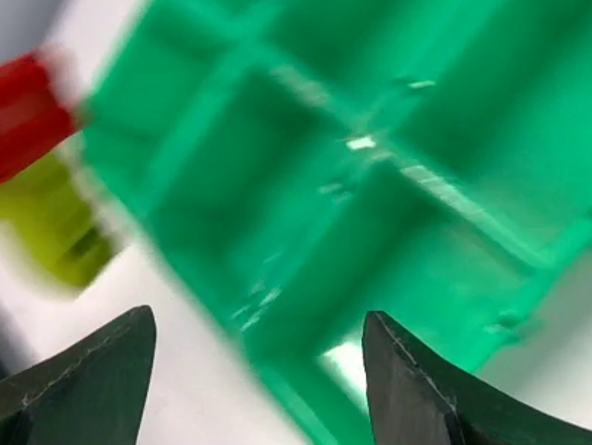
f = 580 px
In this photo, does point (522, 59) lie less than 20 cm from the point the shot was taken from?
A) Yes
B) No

B)

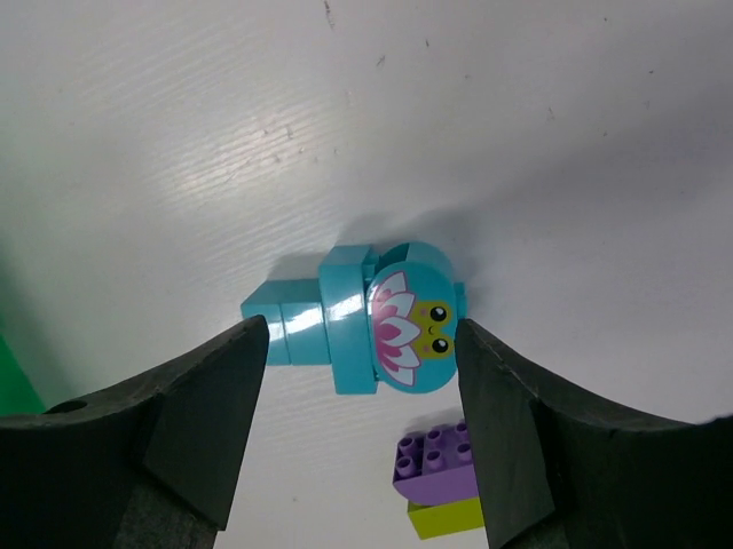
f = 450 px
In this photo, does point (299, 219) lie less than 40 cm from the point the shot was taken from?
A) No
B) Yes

B)

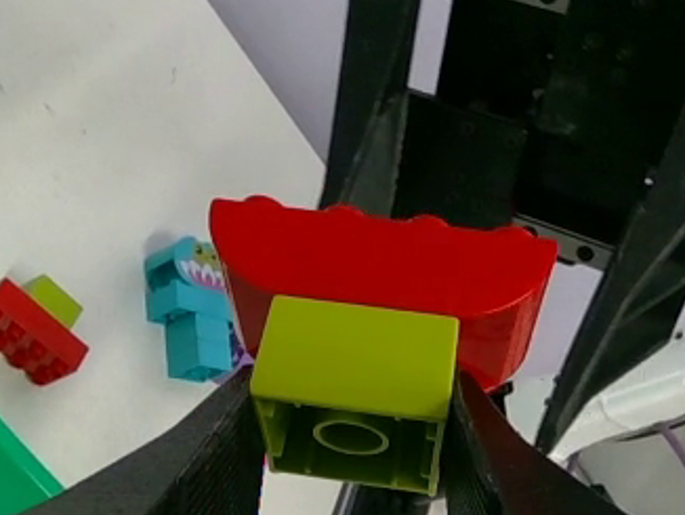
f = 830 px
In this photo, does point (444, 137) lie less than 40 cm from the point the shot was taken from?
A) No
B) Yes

B)

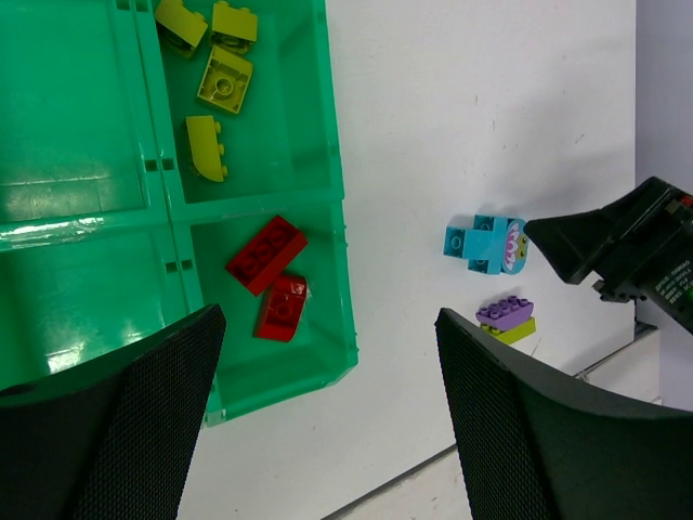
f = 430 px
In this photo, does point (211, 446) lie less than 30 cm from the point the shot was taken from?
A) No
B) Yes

A)

